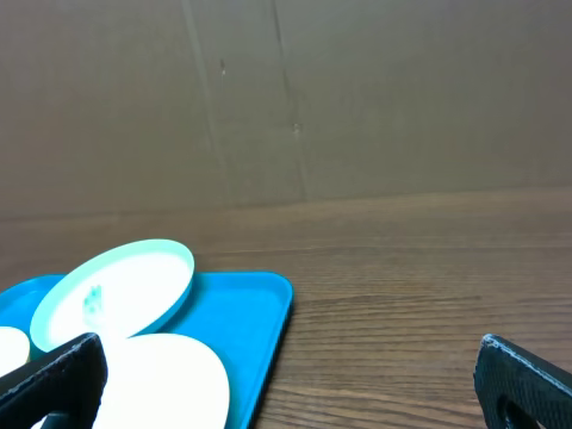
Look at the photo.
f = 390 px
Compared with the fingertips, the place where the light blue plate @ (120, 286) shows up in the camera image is higher.
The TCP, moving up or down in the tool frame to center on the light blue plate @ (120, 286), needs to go 21.4 cm down.
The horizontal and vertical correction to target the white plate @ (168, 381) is 10.5 cm left and 20.1 cm down.
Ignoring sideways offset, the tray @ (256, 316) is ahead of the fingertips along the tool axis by 24.8 cm.
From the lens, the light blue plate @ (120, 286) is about 48.4 cm away.
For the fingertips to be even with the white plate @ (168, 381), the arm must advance 17.0 cm.
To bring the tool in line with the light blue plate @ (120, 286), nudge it left.
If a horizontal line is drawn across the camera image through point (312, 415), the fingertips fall above it.
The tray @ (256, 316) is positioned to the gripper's left.
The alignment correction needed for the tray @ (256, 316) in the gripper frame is 3.5 cm left and 19.2 cm down.
